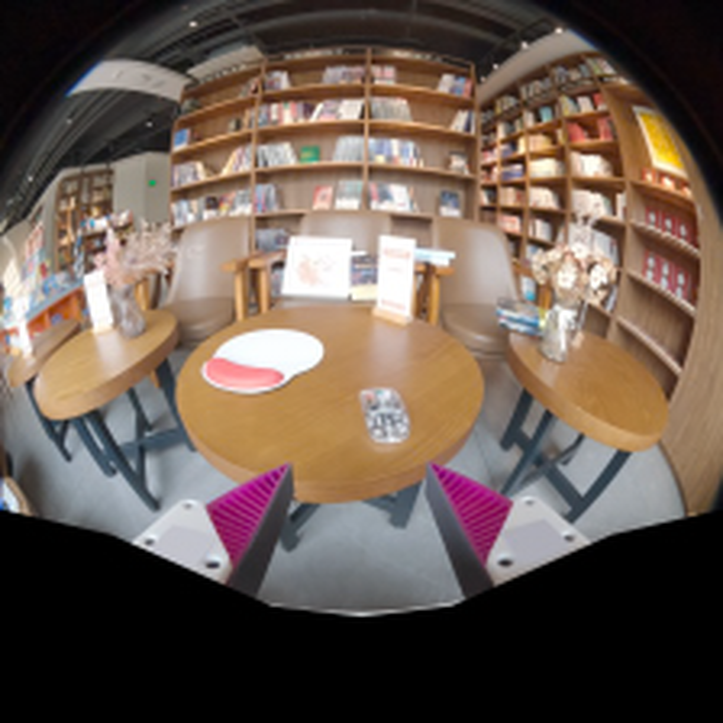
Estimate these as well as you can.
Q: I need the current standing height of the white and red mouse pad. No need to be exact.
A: The white and red mouse pad stands 2 cm high.
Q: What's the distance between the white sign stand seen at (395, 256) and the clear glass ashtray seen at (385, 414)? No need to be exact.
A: The distance of the white sign stand seen at (395, 256) from the clear glass ashtray seen at (385, 414) is about 45 cm.
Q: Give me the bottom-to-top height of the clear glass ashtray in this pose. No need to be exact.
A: In this pose, the height of the clear glass ashtray is 2 cm.
